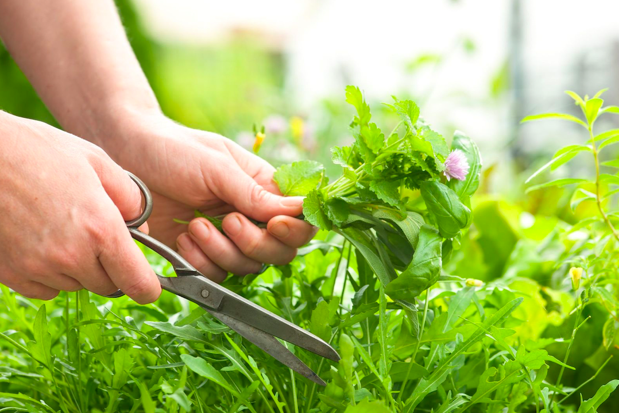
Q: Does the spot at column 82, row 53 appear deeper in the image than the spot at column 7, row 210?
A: yes
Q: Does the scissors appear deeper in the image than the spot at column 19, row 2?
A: no
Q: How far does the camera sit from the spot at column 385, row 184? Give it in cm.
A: Close to 50.7 cm.
